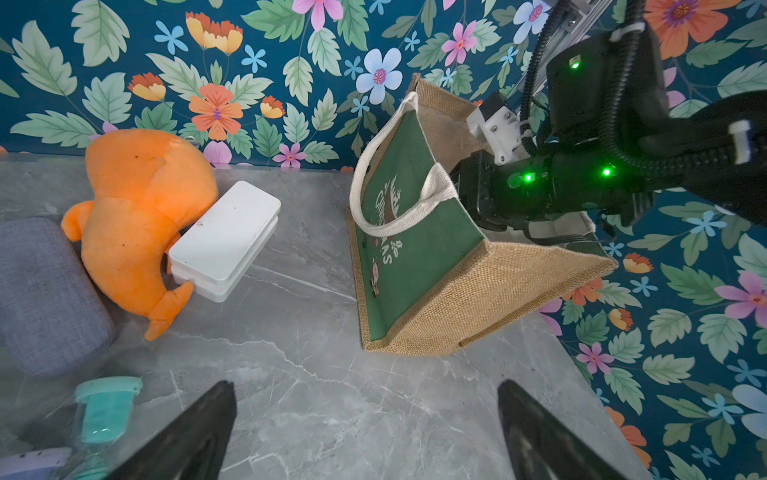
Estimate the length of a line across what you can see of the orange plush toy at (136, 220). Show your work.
Actual size ~ 18.0 cm
Opposite edges: (115, 303), (160, 131)
Size in pixels = sqrt((160 - 115)**2 + (303 - 131)**2) = 178 px
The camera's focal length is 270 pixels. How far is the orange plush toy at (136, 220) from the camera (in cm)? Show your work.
Depth = focal length * actual size / size in pixels = 270 * 18.0 / 178 = 27.3 cm
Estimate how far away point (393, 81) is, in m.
0.463
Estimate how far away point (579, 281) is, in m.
0.294
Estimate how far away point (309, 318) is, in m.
0.361
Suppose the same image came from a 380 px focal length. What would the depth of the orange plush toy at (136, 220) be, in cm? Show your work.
Depth = focal length * actual size / size in pixels = 380 * 18.0 / 178 = 38.4 cm
